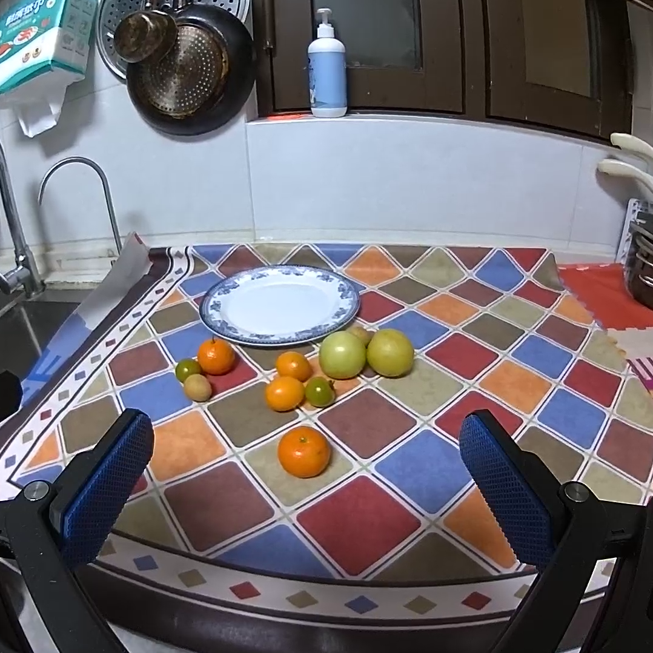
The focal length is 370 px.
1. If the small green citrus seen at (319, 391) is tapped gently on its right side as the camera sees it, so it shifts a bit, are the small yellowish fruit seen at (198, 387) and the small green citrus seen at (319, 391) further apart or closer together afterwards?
closer together
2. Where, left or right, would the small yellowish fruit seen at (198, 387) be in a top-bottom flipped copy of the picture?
left
